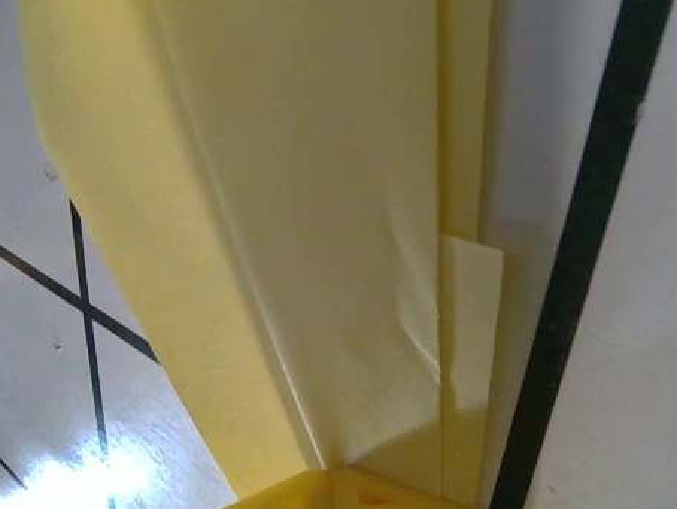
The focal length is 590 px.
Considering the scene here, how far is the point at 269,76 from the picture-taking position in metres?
0.076

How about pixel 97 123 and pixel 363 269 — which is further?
pixel 97 123

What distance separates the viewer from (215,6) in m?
0.078

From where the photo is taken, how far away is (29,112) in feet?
0.408

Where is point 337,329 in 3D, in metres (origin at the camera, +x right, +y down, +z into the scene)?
(0.000, 0.010, 0.080)

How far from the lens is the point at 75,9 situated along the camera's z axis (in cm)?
10.0

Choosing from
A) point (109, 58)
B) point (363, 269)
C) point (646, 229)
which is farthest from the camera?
point (109, 58)

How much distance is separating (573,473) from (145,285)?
0.263 ft

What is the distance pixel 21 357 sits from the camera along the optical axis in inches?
6.69

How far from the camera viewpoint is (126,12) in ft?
0.302

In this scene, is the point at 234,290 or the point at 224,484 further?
the point at 224,484

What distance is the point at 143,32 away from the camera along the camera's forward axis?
9.0cm

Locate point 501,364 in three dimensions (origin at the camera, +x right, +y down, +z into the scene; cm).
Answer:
(1.9, 1.3, 6.8)

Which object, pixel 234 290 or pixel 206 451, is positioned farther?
pixel 206 451

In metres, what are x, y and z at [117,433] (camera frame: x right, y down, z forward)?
(-0.055, 0.044, 0.142)

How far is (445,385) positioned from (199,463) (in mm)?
69

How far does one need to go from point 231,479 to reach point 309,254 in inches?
2.19

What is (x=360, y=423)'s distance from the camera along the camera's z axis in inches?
3.26

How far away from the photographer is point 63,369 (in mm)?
152

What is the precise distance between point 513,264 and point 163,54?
6.0 centimetres

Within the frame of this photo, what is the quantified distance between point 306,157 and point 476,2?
27 millimetres

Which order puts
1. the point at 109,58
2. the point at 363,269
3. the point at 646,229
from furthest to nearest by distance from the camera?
the point at 109,58 > the point at 363,269 > the point at 646,229
